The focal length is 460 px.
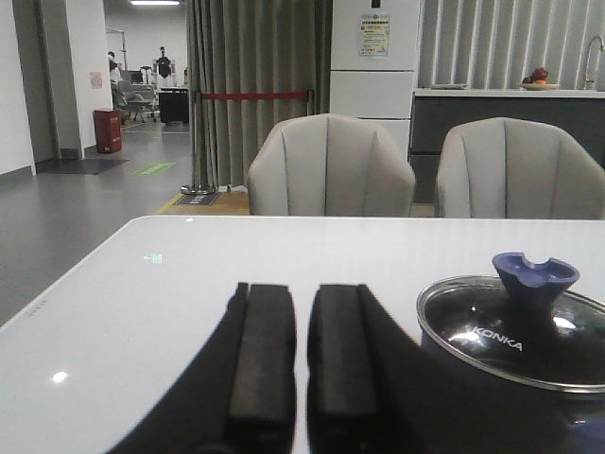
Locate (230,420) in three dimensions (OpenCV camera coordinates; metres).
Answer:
(-0.012, 0.035, 0.076)

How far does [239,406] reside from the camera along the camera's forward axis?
0.078 metres

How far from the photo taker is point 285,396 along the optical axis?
0.082 m

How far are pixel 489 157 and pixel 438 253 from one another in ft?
2.441

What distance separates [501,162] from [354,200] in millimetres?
452

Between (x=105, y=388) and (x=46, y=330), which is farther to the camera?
(x=46, y=330)

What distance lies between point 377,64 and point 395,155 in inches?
78.64

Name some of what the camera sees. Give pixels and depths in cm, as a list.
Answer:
- lidded pot (515,331): 33.9 cm

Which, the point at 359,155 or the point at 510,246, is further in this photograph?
the point at 359,155

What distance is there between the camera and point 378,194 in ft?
4.464

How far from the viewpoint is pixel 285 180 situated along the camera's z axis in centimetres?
137.6

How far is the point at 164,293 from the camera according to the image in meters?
0.605

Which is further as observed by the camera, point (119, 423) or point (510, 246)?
point (510, 246)

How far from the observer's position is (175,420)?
73mm

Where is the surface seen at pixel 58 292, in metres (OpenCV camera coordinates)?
(-0.314, 0.111, 0.598)

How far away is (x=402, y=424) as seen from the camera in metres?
0.074

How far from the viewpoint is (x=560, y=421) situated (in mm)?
290

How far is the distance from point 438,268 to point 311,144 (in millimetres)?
784
